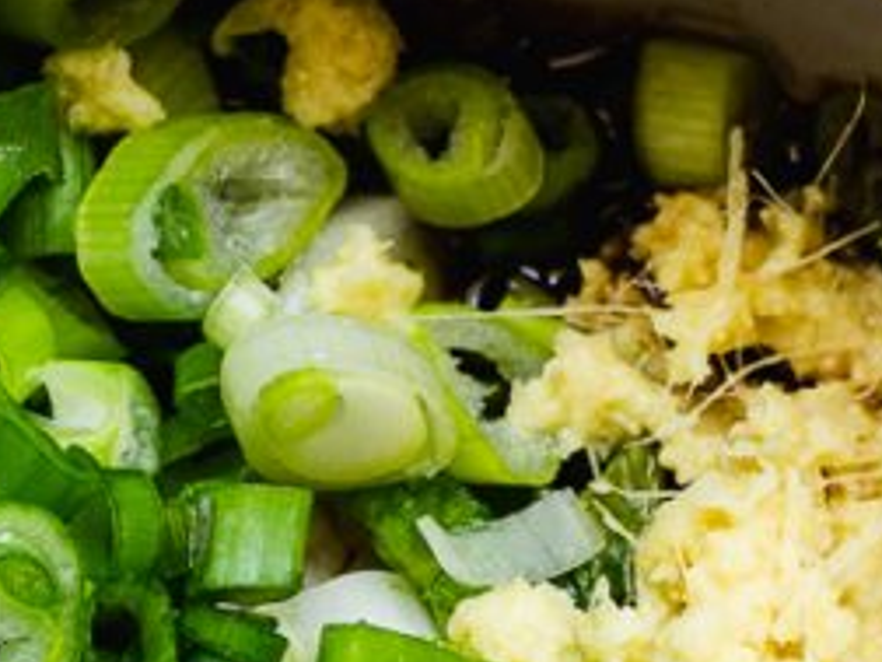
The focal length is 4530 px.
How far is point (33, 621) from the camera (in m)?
0.25
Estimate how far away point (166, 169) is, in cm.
26.6
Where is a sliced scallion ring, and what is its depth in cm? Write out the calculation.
Location: (204, 208)
Endpoints: (82, 267), (334, 152)
Size in pixels = sqrt((334 - 82)**2 + (267 - 152)**2) = 277 px
Actual size ~ 1.6 cm
Depth = focal length * actual size / size in pixels = 4530 * 1.6 / 277 = 26.2 cm
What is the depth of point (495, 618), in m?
0.26
